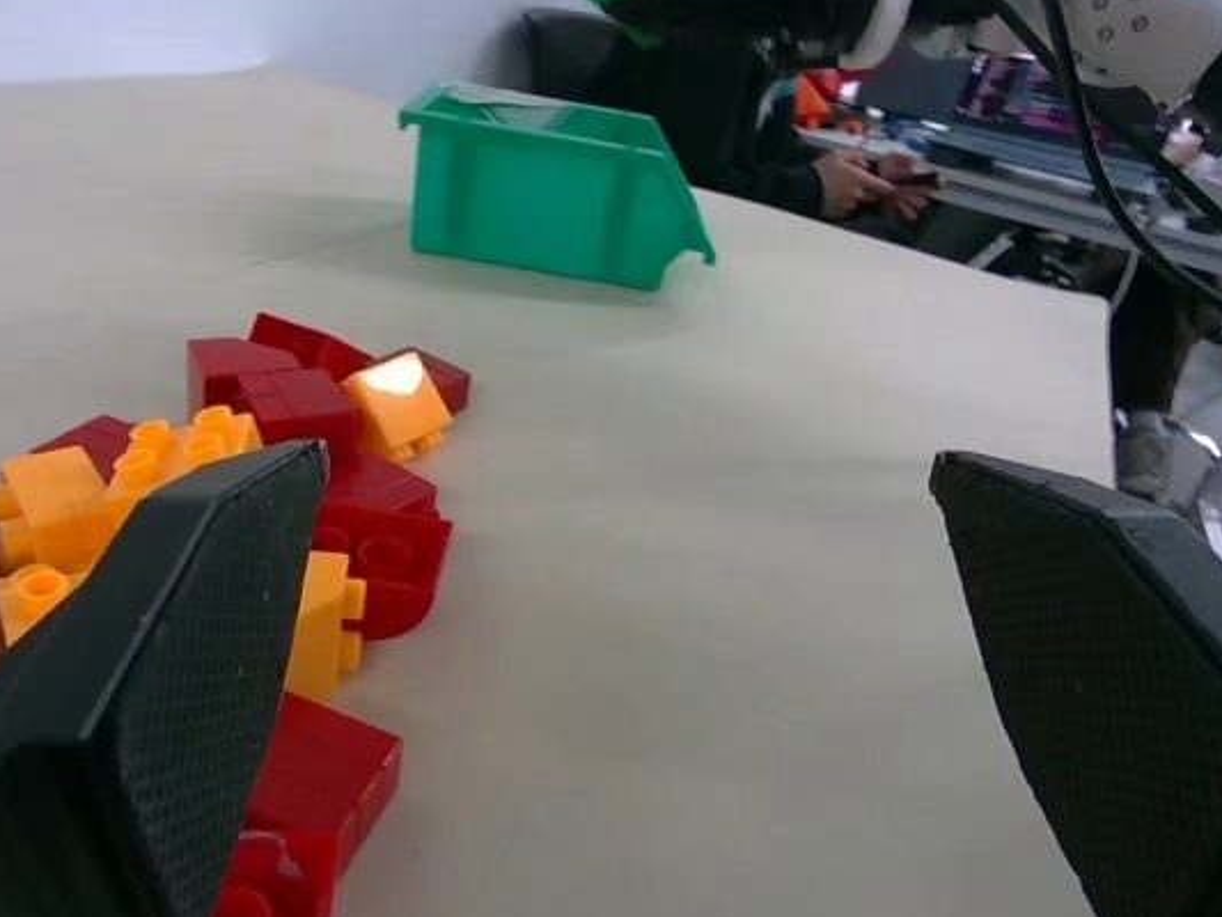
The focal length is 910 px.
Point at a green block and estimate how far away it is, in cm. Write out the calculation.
Location: (530, 182)
Edge pixels: (417, 163), (698, 211)
Size in pixels = √((698 − 417)² + (211 − 163)²) = 285 px
True size ≈ 14.9 cm
Depth = focal length × true size / size in pixels = 910 × 14.9 / 285 = 47.6 cm
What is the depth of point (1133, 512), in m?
0.08
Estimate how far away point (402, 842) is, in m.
0.18
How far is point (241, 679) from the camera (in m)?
0.08
